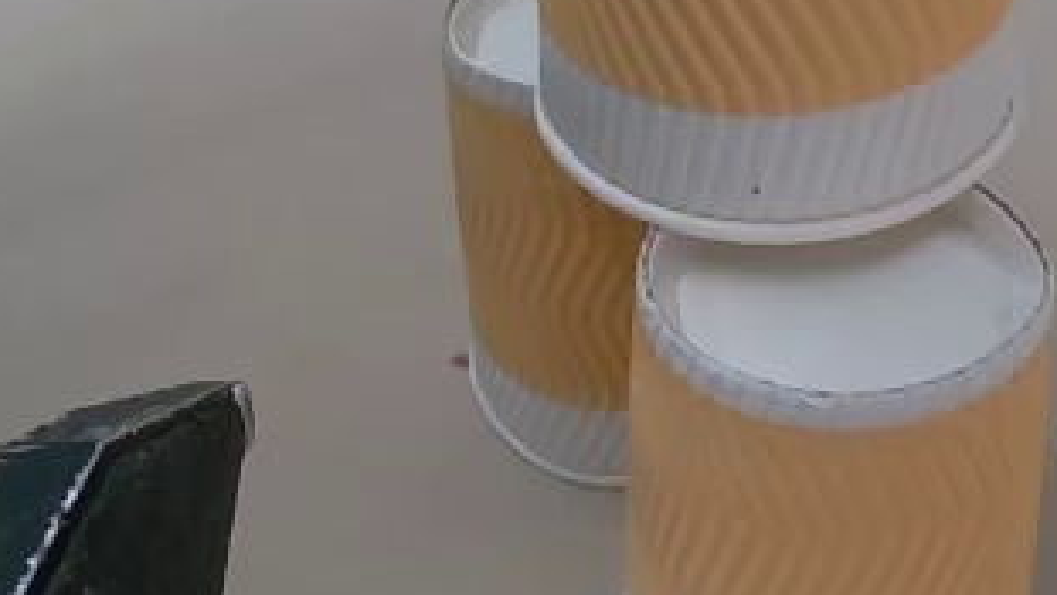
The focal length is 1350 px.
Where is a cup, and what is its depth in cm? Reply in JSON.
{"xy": [837, 399], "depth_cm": 16.0}
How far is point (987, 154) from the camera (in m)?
0.165
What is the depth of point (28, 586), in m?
0.065
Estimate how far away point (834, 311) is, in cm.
16.7
